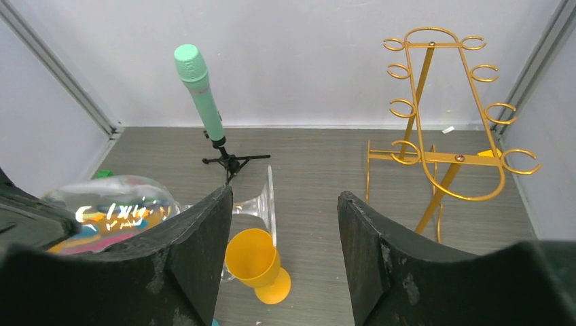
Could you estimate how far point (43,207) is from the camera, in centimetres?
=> Its depth is about 21.9 centimetres.
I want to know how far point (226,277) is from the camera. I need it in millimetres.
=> About 609 millimetres from the camera.
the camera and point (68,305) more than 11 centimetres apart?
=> no
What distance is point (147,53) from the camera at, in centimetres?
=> 75.7 centimetres or so.
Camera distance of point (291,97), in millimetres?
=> I'd estimate 802 millimetres.
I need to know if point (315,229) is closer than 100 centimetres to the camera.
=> yes
